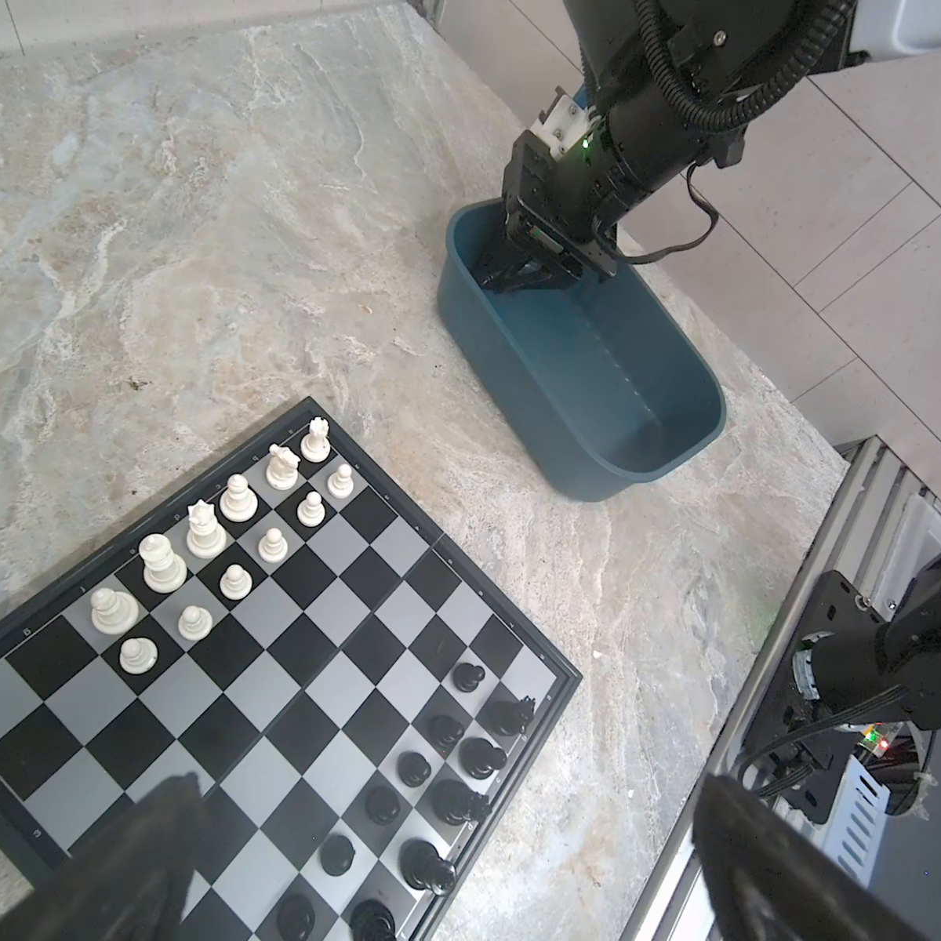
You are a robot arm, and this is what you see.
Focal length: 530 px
**After spinning the image a half circle, would the board near (x=308, y=652) lie right or left of centre?**
right

**To move the board near (x=308, y=652) off the picture by the shortest route, should it be slid right or left?**
left

